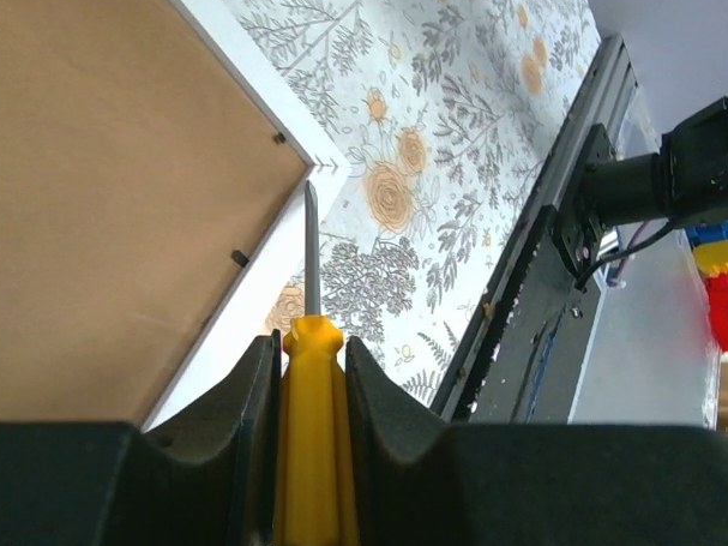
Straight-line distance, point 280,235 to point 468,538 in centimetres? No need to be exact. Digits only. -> 22
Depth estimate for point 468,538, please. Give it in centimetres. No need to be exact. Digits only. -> 3
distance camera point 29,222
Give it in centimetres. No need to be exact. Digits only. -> 16
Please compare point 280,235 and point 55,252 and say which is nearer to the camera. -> point 55,252
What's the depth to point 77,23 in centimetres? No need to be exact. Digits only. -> 18
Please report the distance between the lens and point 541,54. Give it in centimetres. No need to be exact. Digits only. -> 51
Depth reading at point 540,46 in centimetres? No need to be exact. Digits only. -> 51
